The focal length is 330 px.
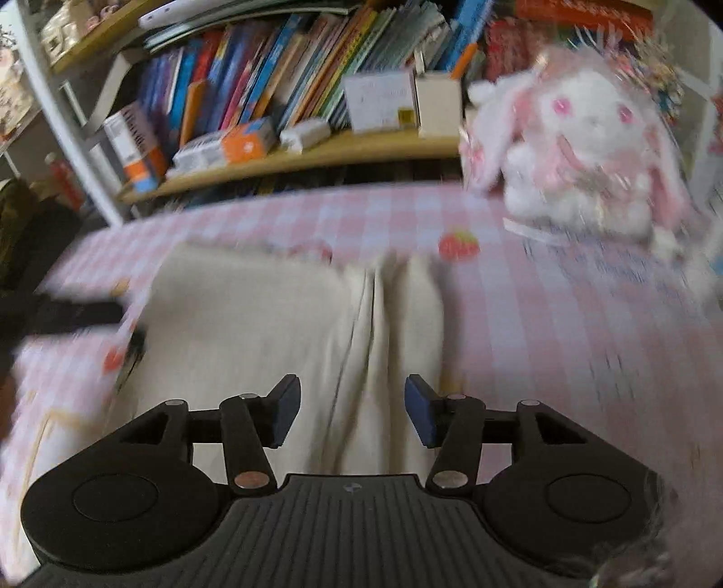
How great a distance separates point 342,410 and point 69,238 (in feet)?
2.336

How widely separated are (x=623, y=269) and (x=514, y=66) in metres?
0.255

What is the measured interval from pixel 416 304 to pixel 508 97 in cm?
21.0

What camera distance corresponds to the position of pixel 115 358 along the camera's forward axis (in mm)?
277

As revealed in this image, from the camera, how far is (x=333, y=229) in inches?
13.05

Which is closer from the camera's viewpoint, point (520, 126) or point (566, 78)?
point (566, 78)

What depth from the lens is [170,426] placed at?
6.7cm

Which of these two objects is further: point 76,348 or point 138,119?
point 138,119

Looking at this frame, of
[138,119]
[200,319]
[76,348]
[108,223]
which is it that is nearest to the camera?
[200,319]

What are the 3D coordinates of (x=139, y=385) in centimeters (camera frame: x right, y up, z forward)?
(-17.1, -6.8, 23.2)

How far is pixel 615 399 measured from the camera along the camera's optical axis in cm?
16.5

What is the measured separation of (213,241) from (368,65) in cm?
28.2

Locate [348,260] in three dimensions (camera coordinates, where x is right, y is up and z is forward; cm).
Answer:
(-0.1, 3.6, 29.5)

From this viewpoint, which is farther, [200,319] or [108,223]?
[108,223]

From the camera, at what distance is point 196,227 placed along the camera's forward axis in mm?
398

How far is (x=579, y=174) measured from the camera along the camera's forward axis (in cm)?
22.4

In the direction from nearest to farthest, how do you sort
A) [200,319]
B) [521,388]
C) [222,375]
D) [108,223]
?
[521,388]
[222,375]
[200,319]
[108,223]

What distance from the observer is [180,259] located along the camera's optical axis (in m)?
0.298

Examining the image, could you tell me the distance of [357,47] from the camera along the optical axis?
0.323m

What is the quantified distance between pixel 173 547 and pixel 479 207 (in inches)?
13.47

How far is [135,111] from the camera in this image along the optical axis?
0.369m

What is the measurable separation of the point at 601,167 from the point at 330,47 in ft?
1.077

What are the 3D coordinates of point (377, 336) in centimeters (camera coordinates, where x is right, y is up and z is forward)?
(1.9, -2.3, 22.8)
